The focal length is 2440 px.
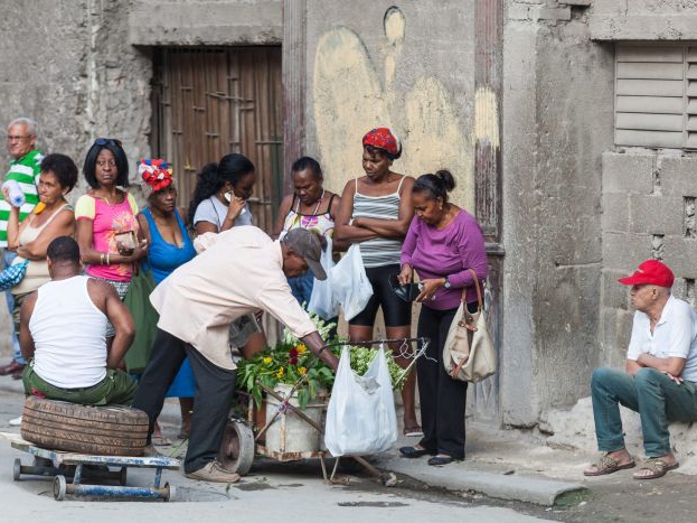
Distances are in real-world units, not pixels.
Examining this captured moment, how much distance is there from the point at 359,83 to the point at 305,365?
3.38 meters

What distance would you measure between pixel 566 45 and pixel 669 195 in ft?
3.71

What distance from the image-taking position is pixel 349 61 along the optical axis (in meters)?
16.3

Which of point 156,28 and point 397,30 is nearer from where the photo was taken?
point 397,30

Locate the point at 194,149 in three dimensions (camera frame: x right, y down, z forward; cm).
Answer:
(-119, -87, 1888)

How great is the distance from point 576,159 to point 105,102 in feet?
17.5

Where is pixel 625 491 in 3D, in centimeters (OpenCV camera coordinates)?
(146, 120, 1283)

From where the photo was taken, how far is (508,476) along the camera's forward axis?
530 inches

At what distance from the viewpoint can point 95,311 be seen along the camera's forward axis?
12721 millimetres

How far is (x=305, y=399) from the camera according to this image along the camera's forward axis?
1312cm

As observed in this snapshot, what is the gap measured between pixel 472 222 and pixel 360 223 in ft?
3.90

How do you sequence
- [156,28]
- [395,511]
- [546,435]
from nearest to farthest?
[395,511]
[546,435]
[156,28]

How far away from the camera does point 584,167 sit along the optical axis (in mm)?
14936

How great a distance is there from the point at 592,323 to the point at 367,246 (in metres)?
1.55

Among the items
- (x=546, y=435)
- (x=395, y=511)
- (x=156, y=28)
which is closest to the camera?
(x=395, y=511)

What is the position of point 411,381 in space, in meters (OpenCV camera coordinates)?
(0.38, 0.73, 14.95)

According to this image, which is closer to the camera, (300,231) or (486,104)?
(300,231)

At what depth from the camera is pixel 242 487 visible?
518 inches

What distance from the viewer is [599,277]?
15139 mm

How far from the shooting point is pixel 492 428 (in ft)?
49.9

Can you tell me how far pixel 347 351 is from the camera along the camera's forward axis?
503 inches

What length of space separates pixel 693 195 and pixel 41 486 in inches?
163

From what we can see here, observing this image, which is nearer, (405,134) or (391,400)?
(391,400)
